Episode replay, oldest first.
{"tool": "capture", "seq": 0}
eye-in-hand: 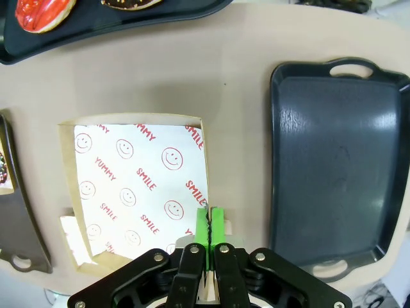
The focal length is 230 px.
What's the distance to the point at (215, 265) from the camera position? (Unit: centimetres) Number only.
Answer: 9.2
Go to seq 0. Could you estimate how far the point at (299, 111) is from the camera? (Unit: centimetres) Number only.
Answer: 32.7
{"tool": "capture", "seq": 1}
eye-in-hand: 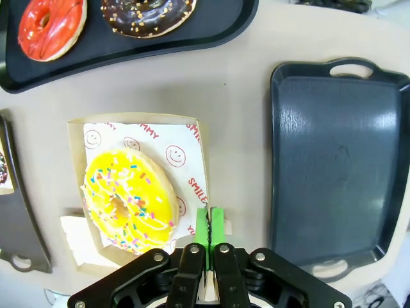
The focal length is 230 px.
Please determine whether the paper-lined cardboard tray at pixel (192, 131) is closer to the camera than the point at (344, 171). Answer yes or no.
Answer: Yes
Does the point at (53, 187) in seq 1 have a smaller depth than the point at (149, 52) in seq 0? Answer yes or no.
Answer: No
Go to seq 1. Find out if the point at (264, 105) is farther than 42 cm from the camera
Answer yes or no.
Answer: No
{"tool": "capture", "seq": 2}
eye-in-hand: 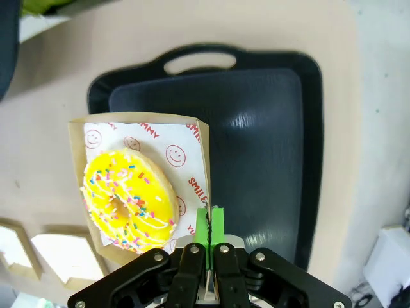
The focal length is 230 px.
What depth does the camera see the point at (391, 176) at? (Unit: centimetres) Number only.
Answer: 123.1
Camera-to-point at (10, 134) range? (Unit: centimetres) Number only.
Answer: 30.2
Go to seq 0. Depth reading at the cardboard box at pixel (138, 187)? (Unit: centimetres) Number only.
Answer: 16.9
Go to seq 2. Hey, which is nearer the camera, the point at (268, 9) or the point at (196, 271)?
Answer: point at (196, 271)
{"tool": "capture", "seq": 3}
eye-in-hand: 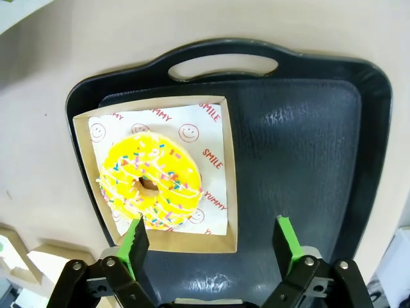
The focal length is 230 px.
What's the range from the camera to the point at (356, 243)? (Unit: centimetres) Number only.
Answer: 20.8
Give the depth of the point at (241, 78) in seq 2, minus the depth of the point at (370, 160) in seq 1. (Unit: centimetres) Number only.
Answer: -7.2
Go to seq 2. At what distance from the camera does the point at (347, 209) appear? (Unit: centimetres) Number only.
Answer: 32.8
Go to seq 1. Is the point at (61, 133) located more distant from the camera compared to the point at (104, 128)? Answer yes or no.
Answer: Yes
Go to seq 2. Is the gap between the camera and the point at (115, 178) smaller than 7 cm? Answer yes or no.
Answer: No
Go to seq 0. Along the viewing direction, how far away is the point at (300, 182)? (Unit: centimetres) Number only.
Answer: 35.6
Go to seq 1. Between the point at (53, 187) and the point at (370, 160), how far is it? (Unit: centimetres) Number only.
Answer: 59.7
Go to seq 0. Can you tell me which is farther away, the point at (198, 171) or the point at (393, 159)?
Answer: point at (393, 159)
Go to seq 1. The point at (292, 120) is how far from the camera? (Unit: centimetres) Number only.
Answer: 33.1
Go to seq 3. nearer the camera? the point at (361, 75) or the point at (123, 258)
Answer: point at (123, 258)
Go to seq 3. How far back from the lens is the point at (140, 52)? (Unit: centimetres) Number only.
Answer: 18.4
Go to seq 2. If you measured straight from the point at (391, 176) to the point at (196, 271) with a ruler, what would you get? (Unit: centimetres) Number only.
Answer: 172.1
